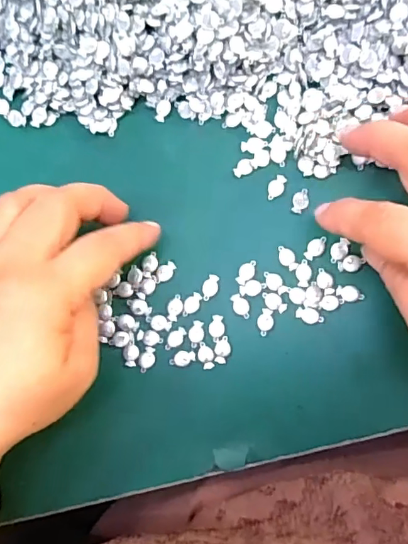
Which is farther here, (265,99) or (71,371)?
(265,99)

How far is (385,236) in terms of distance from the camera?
0.671 feet

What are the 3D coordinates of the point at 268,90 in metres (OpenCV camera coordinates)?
(0.036, -0.100, 0.274)

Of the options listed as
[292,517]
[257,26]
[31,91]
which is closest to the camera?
[292,517]

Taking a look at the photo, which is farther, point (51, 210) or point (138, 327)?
point (138, 327)

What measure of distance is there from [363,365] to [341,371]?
1.2cm

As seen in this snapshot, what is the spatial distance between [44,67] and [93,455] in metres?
0.218

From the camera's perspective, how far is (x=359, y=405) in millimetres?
252

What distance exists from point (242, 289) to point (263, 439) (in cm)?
8.0

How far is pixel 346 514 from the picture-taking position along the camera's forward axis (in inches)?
7.53

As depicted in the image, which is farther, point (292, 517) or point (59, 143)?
point (59, 143)

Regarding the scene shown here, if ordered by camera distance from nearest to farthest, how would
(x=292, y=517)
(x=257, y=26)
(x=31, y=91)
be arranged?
(x=292, y=517) → (x=257, y=26) → (x=31, y=91)

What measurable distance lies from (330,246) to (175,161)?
9.8 centimetres

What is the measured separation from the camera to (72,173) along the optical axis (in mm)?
289

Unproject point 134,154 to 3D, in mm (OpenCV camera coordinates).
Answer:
(-39, -67, 285)

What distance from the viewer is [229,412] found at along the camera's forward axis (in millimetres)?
260

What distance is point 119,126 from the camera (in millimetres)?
285

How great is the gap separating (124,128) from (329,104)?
4.50 inches

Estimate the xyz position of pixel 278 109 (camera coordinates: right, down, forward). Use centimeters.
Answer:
(4.1, -8.9, 27.3)

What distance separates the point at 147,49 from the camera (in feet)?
0.893

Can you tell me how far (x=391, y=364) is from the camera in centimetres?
25.1

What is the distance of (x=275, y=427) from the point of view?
0.257 m

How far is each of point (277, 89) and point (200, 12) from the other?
5.6 centimetres
